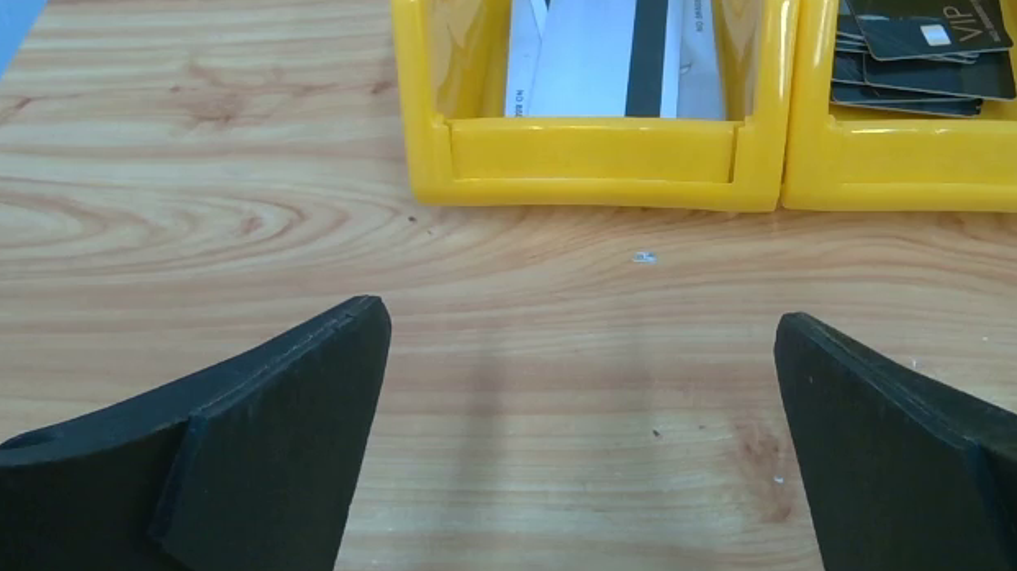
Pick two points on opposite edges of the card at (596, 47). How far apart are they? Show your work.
True span ≈ 5.4 cm
Edge pixels: (541, 47), (680, 47)
Span in the image = 680 − 541 = 139 px
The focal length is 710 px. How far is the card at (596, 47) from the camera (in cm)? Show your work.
Depth = focal length × true span / span in the image = 710 × 5.4 / 139 = 27.6 cm
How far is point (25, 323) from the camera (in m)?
0.249
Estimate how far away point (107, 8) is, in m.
0.333
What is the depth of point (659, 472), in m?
0.210
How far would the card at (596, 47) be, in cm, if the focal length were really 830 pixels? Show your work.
Depth = focal length × true span / span in the image = 830 × 5.4 / 139 = 32.2 cm
